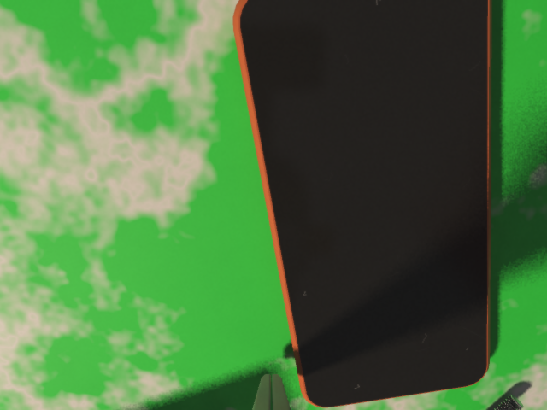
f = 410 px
Q1. Give the depth of the phone near column 375, row 187 relative to the camera. [cm]
A1. Depth: 12.3 cm.

Q2. What is the depth value of pixel column 66, row 311 in cm?
A2. Somewhere near 14.4 cm.

Q3. In terms of distance to the camera, which is greater: pixel column 149, row 48 or pixel column 392, row 392?
A3. Pixel column 392, row 392 is the farther one.

Q4. At what distance from the camera does pixel column 97, row 281 appear in cm?
A4. Approximately 14.1 cm.

Q5. farther from camera: pixel column 482, row 362 than pixel column 155, row 25? Yes or no?
A5. Yes.

Q6. What's the depth of pixel column 101, row 225 in this frame in cm?
A6. Estimated at 13.4 cm.

Q7. What is the direct line distance between the phone near column 375, row 187 and pixel column 482, row 362 in cm?
A7. Roughly 7.9 cm.

